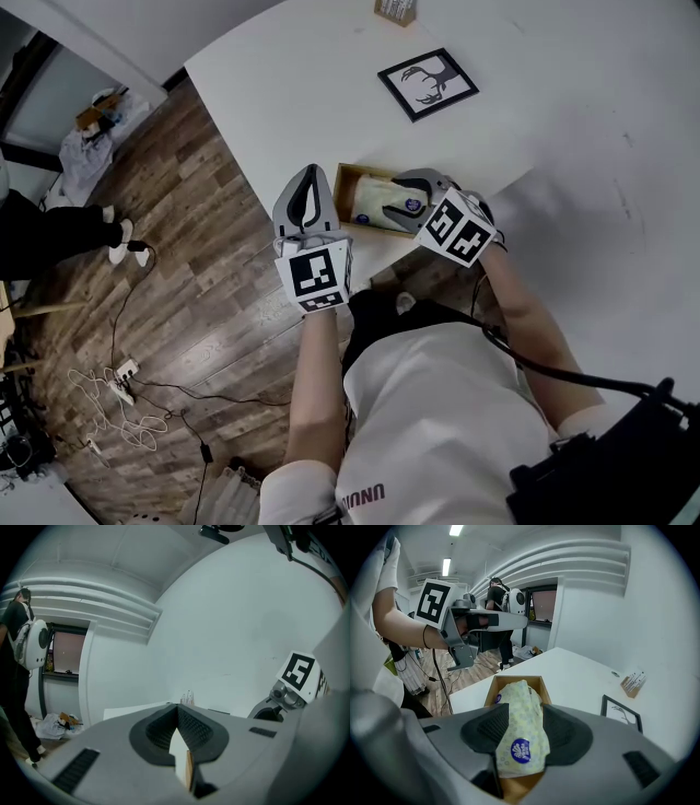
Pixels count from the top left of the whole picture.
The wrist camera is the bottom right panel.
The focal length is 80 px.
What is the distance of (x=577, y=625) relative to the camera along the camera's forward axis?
104.5 cm

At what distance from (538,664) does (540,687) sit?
217 millimetres

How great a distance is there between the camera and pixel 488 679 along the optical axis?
285mm

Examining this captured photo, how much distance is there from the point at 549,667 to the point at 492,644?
298mm

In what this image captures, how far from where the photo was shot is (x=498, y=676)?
19.5 cm

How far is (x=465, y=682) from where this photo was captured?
46.40 inches

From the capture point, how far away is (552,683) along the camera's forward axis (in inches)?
11.64

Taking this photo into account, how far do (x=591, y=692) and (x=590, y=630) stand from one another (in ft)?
3.625

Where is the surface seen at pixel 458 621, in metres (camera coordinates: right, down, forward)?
(-0.107, -0.066, 0.099)

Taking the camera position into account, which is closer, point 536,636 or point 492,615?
point 492,615

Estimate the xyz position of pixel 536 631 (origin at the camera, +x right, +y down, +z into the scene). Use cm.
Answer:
(24.7, -76.1, 184.9)

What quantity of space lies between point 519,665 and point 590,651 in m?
1.200

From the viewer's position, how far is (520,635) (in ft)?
7.172

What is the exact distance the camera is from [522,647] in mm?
2136

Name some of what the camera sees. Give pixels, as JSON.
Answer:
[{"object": "box", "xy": [514, 682]}, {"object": "tissue pack", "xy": [520, 741]}, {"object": "person", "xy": [500, 595]}]

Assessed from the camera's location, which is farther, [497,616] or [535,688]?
[535,688]

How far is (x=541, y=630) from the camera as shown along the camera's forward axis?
1.759 meters

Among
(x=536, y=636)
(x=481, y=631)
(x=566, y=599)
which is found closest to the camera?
(x=481, y=631)
